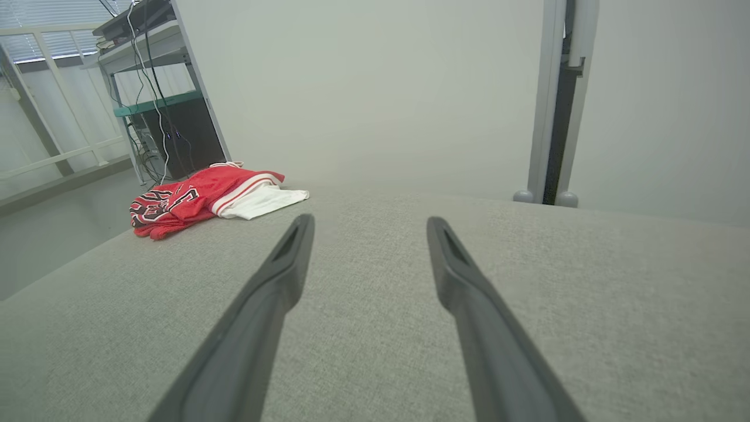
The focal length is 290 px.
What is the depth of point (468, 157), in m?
0.654
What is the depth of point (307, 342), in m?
0.206
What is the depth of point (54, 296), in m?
0.313
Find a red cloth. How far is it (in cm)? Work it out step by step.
Location: (178, 204)
Edge pixels: (131, 224), (254, 171)
Apparent size = √((254 − 131)² + (224 − 171)²) = 134 px
Actual size ≈ 19.3 cm
Distance = focal length × actual size / apparent size = 290 × 19.3 / 134 = 41.8 cm
